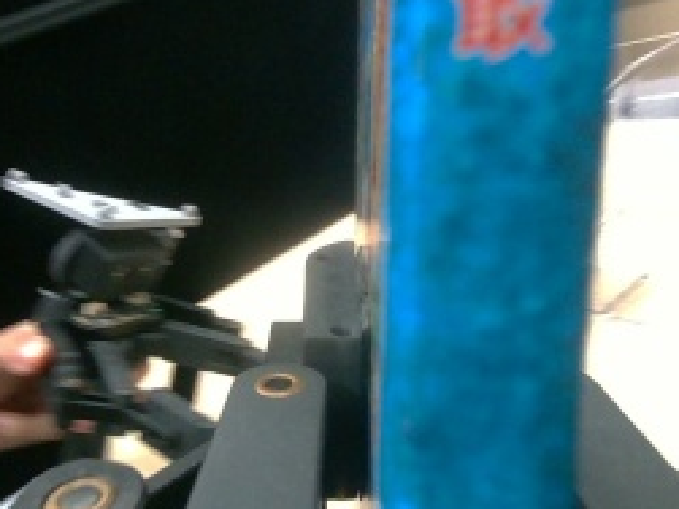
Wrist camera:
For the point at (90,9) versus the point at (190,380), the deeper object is the point at (90,9).
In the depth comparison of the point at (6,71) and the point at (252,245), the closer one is the point at (6,71).
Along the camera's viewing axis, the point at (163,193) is 49.1 inches out.
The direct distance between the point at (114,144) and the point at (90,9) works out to 10.2 inches.
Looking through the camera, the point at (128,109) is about 46.5 inches away.
